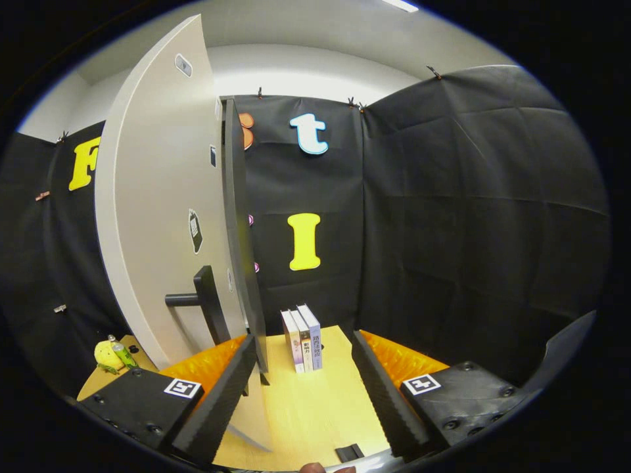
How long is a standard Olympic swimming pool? A standard Olympic swimming pool is 50 metres long.
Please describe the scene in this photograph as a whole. A wide-angle view shows a gripper with two orange-padded fingers facing an open, pale door with a dark handle. Beyond it, a few books stand upright on a light wooden surface. Black sheeting covers the walls behind, with colourful letters attached to it.
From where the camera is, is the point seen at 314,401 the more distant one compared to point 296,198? Nope.
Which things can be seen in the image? A gripper, a door with a handle, books, a green bottle, colourful letters and black wall coverings.
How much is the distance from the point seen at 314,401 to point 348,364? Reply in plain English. The distance is about 21 centimetres.
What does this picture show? The picture shows a gripper in front of an open door with a dark handle, with books on a wooden surface and black-draped walls behind.
